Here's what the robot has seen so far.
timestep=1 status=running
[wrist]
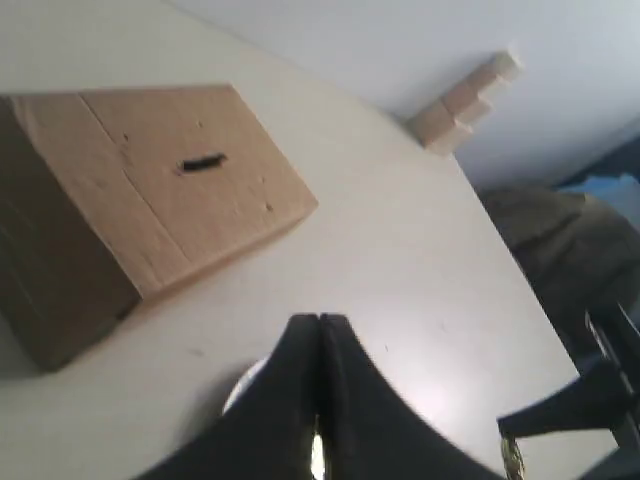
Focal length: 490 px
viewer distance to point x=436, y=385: 554 mm
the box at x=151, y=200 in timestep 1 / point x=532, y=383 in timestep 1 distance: 651 mm
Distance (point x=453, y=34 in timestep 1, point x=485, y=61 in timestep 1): 121 mm
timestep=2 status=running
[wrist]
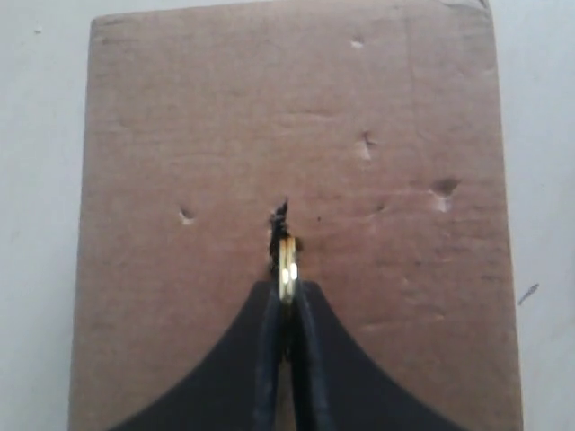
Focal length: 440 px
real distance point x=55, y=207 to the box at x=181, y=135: 162 mm
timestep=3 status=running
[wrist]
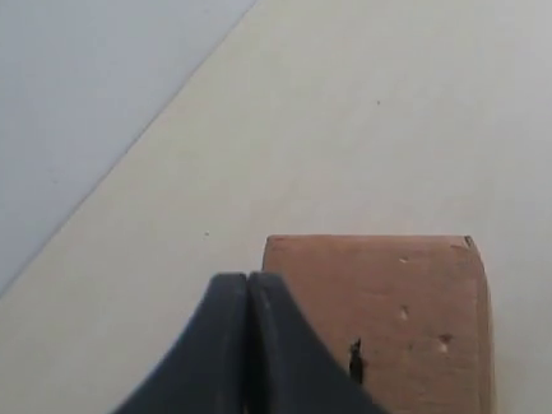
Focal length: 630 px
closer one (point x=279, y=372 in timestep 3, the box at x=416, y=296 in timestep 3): point x=279, y=372 in timestep 3
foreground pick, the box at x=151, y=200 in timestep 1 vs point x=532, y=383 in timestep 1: the box at x=151, y=200 in timestep 1
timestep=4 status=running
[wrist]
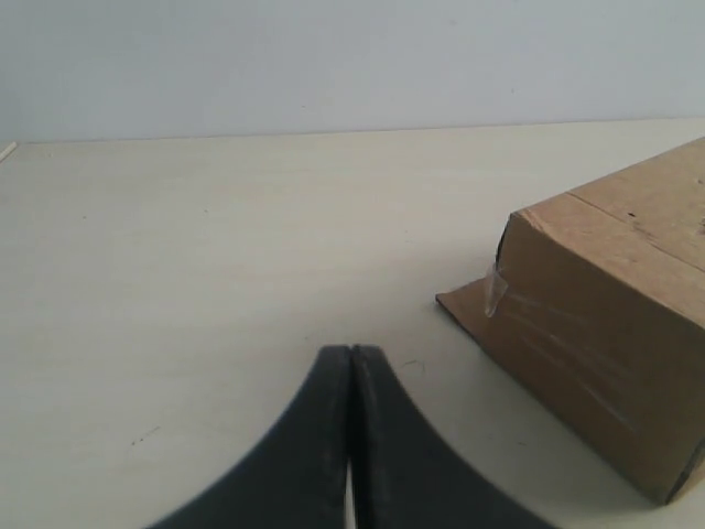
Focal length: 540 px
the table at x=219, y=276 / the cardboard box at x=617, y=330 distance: 281 mm
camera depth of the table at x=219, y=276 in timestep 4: 422 mm
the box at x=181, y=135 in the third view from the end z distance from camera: 145 mm
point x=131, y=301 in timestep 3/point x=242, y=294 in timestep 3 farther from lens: point x=131, y=301 in timestep 3
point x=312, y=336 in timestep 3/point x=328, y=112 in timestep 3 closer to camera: point x=312, y=336 in timestep 3
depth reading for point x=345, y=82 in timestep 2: 139 mm
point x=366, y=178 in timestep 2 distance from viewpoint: 134 mm
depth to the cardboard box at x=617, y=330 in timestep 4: 261 mm
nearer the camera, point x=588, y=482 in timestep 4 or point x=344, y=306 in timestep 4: point x=588, y=482 in timestep 4
